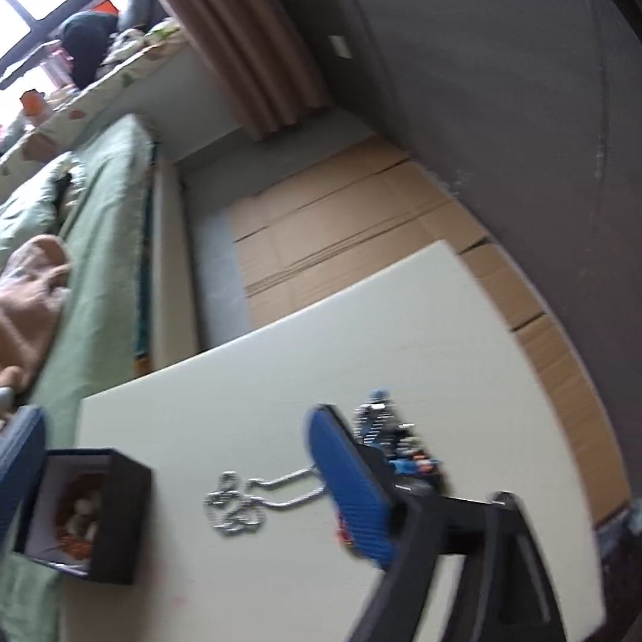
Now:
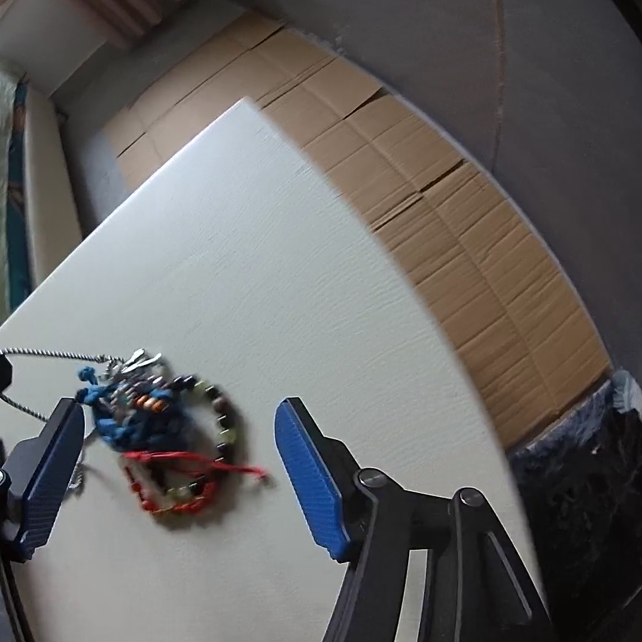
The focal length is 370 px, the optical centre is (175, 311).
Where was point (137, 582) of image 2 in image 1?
[302, 609]
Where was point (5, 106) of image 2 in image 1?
[143, 160]
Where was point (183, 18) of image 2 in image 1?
[314, 125]
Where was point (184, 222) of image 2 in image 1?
[395, 325]
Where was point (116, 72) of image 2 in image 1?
[243, 159]
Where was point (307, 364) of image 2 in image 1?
[480, 436]
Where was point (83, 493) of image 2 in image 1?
[260, 530]
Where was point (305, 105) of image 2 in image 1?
[419, 238]
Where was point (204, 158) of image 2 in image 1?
[412, 280]
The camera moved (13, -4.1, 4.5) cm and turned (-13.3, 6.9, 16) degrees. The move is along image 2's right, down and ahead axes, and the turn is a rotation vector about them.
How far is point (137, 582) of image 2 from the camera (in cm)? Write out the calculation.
Match in image 1: (302, 609)
Lens distortion: too large to triangulate
Depth by eye ≈ 18.1 cm
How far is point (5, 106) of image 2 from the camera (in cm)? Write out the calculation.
Match in image 1: (143, 160)
Lens distortion: too large to triangulate
Depth by eye ≈ 95.4 cm
